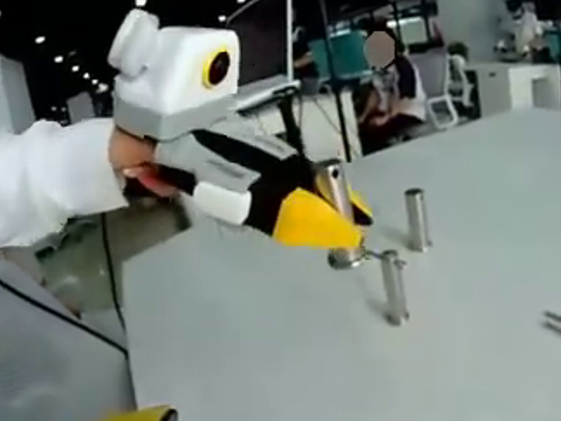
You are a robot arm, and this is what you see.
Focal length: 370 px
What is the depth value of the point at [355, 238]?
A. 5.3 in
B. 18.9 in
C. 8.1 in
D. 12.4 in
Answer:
C.
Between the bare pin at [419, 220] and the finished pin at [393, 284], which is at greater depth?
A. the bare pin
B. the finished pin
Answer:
A.
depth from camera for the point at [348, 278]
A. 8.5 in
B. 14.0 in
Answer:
B.
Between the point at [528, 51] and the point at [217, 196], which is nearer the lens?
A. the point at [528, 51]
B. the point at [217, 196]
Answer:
B.
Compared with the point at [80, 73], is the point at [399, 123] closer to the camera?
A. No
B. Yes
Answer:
B.
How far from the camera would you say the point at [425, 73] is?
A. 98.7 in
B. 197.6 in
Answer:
A.
